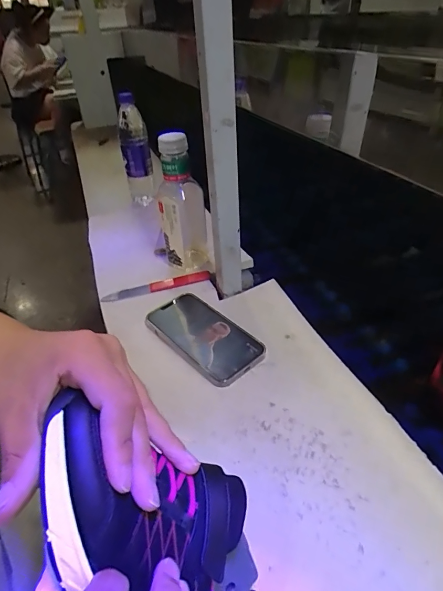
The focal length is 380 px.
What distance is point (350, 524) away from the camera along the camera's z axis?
12.28 inches

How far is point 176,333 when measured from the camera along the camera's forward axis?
0.492 meters

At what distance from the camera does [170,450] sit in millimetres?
250

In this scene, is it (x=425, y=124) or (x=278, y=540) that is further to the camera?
(x=425, y=124)

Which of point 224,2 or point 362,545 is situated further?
point 224,2

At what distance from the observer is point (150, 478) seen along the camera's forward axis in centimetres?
21.8

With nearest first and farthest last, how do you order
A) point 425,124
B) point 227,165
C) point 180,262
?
point 227,165, point 180,262, point 425,124

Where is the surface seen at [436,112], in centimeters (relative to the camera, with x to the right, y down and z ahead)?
(53.4, -45.5, 94.3)

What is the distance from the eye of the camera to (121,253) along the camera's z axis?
698 millimetres

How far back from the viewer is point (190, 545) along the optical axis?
22.7cm

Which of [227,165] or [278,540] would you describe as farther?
[227,165]

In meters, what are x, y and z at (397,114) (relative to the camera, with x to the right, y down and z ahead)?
(0.529, -0.546, 1.143)

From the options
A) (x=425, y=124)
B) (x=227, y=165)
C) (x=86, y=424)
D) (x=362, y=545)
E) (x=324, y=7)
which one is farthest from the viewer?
(x=324, y=7)

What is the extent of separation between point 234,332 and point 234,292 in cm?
8.7

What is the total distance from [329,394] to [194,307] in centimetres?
21.6

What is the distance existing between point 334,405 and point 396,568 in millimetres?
149

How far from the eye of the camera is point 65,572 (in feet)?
0.636

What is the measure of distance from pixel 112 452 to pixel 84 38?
1.713m

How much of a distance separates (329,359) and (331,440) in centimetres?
11.0

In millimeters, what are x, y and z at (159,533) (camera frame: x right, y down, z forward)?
(-36, 139, 221)

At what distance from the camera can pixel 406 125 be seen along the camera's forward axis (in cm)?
111.4

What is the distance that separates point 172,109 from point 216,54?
1.118 meters

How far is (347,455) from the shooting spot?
0.362 meters
